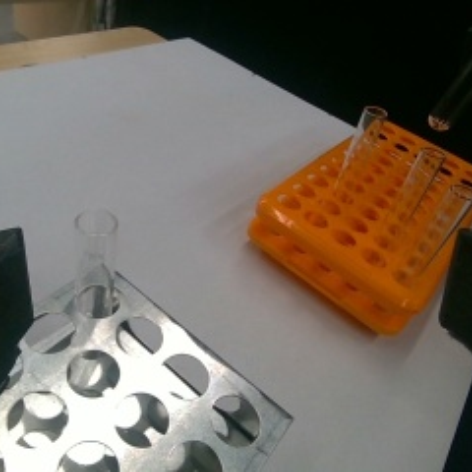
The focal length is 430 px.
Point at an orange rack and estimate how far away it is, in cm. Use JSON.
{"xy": [317, 229], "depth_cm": 28.4}
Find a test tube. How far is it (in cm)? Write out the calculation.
Location: (97, 223)
Opposite edges: (79, 263), (113, 263)
Size in the image = 113 − 79 = 34 px
Real size ≈ 1.2 cm
Depth = focal length × real size ÷ size in the image = 430 × 1.2 ÷ 34 = 15.2 cm
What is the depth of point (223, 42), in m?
1.333
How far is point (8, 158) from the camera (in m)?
0.344
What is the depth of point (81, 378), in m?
0.148
